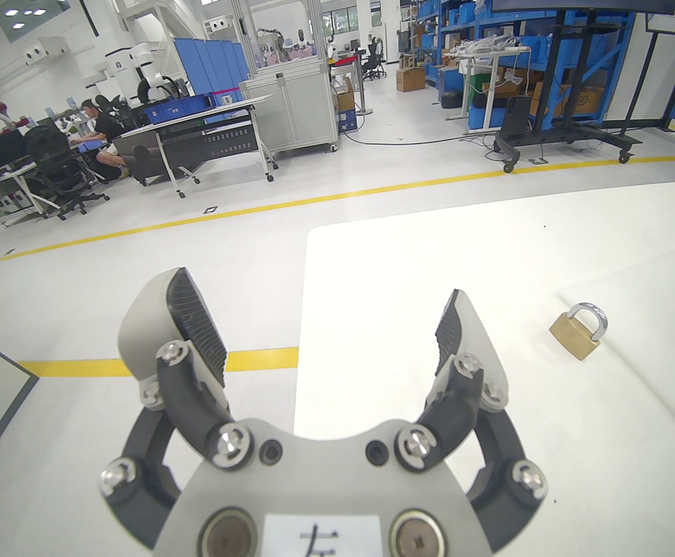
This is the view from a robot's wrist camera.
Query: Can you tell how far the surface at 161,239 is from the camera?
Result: Depth: 2237mm.
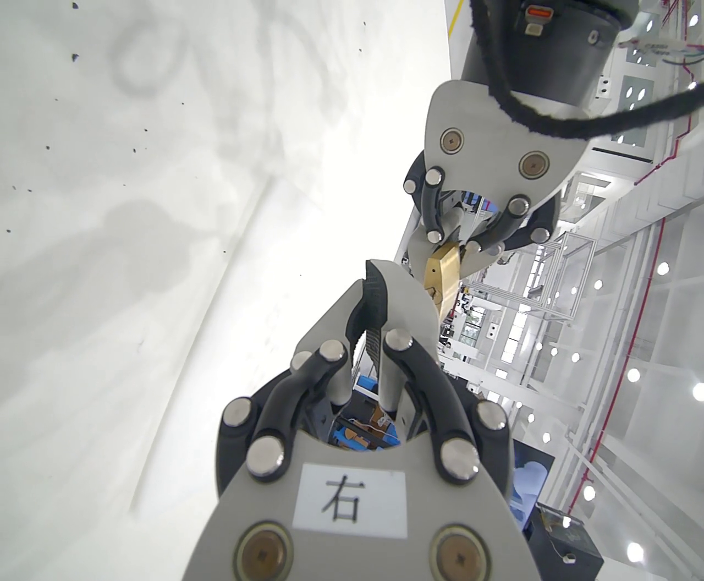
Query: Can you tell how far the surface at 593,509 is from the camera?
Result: Depth: 4560mm.
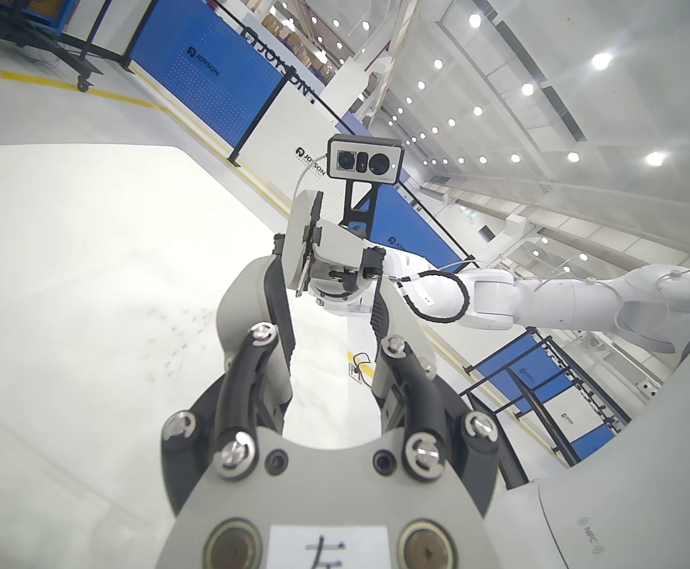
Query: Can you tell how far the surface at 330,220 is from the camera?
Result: Depth: 3123mm.
